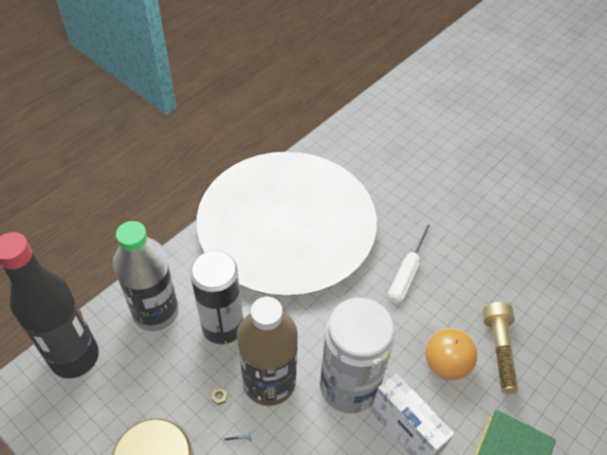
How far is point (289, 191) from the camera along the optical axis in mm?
943

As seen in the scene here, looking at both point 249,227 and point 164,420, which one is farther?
point 249,227

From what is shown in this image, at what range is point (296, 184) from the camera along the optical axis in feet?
3.113

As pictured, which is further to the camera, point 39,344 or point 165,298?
point 165,298

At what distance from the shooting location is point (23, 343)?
57.38 inches

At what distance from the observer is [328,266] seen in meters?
0.857

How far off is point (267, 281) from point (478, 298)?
0.278 meters

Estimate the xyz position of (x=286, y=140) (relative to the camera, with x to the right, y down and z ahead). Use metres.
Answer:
(-0.048, -0.251, 1.864)

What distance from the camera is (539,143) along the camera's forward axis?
1021 mm

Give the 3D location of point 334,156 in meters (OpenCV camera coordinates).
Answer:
(0.048, -0.109, 0.993)

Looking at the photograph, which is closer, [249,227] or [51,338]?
[51,338]

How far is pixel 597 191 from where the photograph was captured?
3.163 ft

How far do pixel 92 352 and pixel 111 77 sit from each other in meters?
1.439

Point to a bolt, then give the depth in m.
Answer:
[503, 343], 0.775 m

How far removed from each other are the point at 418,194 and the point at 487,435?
1.217 ft

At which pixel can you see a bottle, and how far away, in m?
[47, 311], 0.653 m

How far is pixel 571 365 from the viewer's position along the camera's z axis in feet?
2.596

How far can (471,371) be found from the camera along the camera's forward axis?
0.752 m

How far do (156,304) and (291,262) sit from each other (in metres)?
0.197
